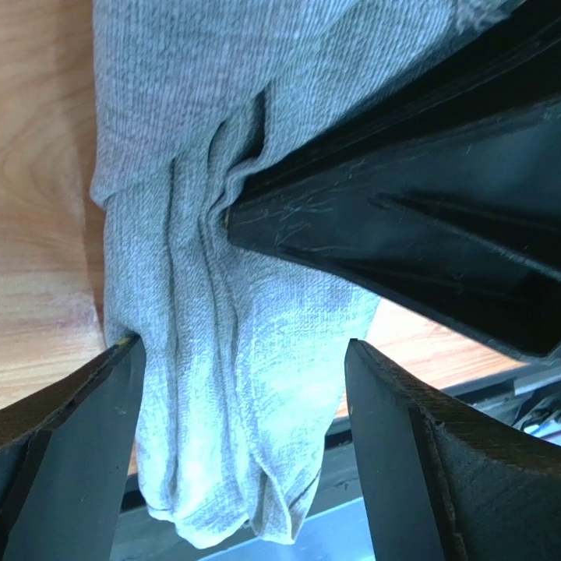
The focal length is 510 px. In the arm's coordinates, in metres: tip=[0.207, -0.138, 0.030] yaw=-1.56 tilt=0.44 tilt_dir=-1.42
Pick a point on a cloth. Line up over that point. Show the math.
Cloth: at (227, 76)
Going straight down, the gripper lands at: (243, 347)
Offset right in the picture: about 0.000 m
Offset up in the picture: about 0.079 m
Picture right, in the arm's axes = (cos(yaw), sin(yaw)) = (cos(-1.56), sin(-1.56)) = (0.011, -1.000)
Picture up, in the arm's axes = (-sin(yaw), cos(yaw)) = (1.000, 0.011)
Move = offset right * picture right + offset up * picture up = 0.000 * (0.011, -1.000) + 0.079 * (1.000, 0.011) = (0.079, 0.001) m
New position = tip + move = (0.207, -0.138) + (0.079, 0.001) = (0.286, -0.137) m
Distance to move = sqrt(0.079^2 + 0.001^2) = 0.079 m
Lined up already (within 0.02 m)? 0.079 >= 0.02, so no
